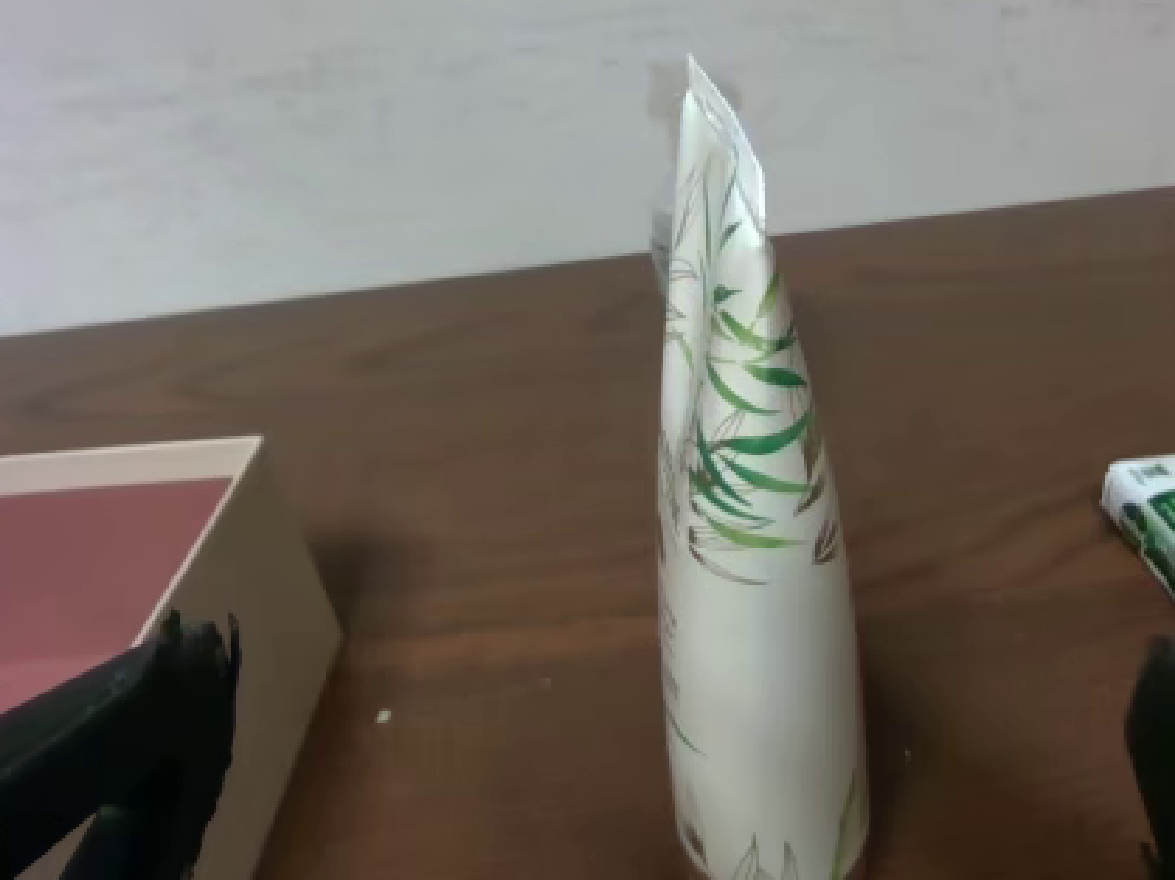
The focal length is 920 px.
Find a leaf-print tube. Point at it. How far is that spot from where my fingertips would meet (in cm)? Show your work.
Where the fingertips would meet: pixel (675, 705), depth: about 9.5 cm
Leaf-print tube: pixel (757, 639), depth: about 17.8 cm
Ahead = object depth - fingertip depth = 17.8 - 9.5 = 8.3 cm
Right of the fingertips: about 1.6 cm
Down from the fingertips: about 1.8 cm
Distance = sqrt(ahead^2 + right^2 + down^2) = sqrt(8.3^2 + 1.6^2 + 1.8^2) = 8.6 cm
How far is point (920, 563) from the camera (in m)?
0.341
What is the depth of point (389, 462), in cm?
43.2
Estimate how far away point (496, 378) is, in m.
0.490
